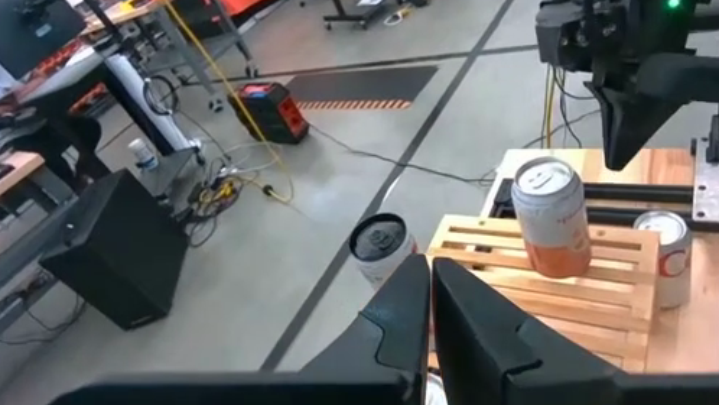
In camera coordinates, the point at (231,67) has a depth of 4.80 m.
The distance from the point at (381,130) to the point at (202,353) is 1.58 m.
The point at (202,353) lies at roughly 2.10 m from the camera.
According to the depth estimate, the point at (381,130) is 2.88 m from the camera.
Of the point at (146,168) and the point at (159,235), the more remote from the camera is the point at (146,168).
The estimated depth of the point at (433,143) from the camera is 2.57 m.
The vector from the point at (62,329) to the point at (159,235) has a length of 0.75 m.
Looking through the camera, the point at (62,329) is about 2.65 m away.
